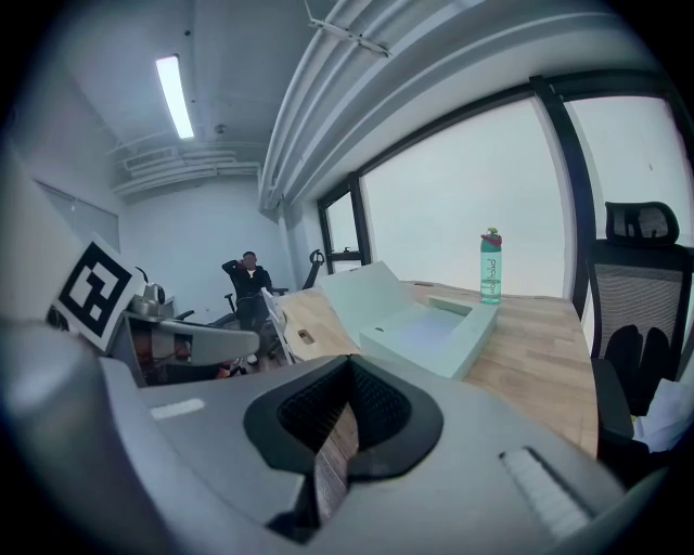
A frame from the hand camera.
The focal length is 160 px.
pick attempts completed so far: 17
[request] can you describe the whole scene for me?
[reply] a grey and black gripper is in the foreground, in front of a wooden table holding an open pale green box and a green bottle with a red top. there's a black mesh office chair on the right by big bright windows. a person in dark clothes is sitting at the back of the room, under white pipes and a ceiling light.
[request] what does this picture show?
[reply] it's a fisheye view from a gripper in an office, looking at a wooden table with an open pale green box and a water bottle on it.
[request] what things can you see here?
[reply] an open box, a water bottle, a wooden table, office chairs, a seated person, windows, a ceiling light, pipes and a black and white square marker.
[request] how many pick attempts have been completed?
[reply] 17 pick attempts
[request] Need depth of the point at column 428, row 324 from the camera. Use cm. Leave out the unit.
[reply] 43.9
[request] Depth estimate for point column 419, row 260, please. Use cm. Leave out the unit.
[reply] 124.7
